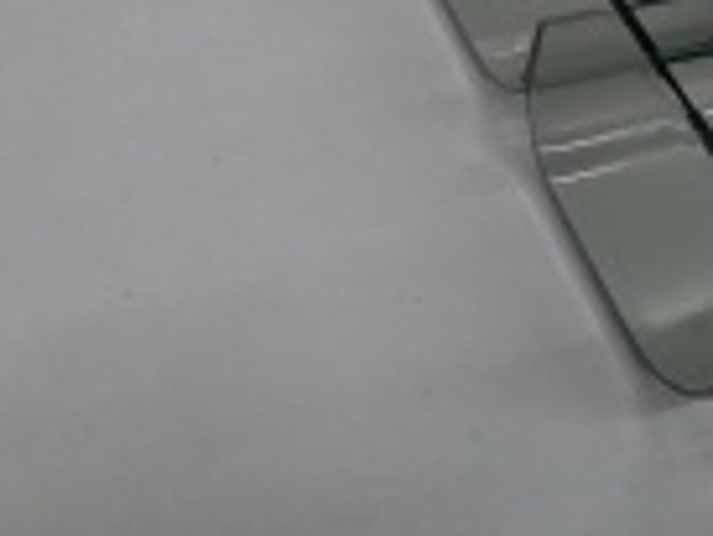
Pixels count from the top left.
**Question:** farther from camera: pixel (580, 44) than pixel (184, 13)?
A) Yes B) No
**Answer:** B) No

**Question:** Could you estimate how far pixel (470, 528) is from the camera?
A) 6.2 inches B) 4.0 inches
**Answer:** A) 6.2 inches

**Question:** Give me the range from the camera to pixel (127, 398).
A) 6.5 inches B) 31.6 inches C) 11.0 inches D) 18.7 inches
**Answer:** A) 6.5 inches

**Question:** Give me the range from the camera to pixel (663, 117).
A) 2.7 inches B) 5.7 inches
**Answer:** B) 5.7 inches

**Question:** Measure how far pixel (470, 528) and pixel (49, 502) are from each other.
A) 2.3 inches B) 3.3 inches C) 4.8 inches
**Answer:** A) 2.3 inches

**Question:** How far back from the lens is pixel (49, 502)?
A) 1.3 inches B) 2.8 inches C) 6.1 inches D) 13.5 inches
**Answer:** C) 6.1 inches

